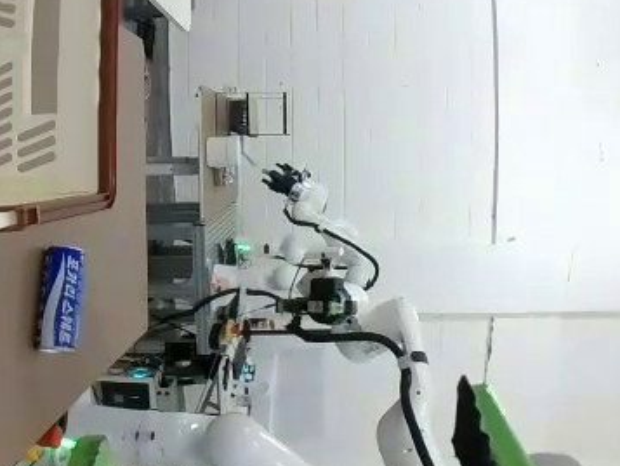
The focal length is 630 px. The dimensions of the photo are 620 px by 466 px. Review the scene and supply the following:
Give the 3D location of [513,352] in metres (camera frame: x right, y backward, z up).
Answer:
(1.634, -4.812, -0.929)

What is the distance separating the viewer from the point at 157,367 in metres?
2.800

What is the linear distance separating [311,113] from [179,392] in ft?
7.662

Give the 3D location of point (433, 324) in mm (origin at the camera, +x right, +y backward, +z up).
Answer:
(956, -4769, -693)

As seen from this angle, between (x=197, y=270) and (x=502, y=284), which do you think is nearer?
(x=197, y=270)

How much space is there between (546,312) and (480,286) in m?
0.604

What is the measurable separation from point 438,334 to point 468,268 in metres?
0.559

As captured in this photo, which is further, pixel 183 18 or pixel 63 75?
pixel 183 18

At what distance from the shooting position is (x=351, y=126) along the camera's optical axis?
14.860 feet

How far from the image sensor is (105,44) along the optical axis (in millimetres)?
424

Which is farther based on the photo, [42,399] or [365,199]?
[365,199]

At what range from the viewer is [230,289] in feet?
9.130

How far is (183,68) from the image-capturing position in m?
4.470

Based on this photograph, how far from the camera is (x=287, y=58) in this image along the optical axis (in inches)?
174.69

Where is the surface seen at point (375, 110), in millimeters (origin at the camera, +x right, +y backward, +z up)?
(484, -4499, 884)

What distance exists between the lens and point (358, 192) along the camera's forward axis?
461.8 centimetres

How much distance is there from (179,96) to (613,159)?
3316 mm

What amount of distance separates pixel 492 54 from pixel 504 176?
897mm

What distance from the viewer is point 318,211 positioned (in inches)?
115.09

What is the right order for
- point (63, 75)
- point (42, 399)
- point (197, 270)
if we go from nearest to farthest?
point (63, 75) < point (42, 399) < point (197, 270)

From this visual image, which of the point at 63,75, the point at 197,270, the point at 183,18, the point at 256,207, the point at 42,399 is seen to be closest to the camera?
the point at 63,75

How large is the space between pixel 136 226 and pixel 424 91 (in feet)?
11.942

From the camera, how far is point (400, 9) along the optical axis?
170.79 inches
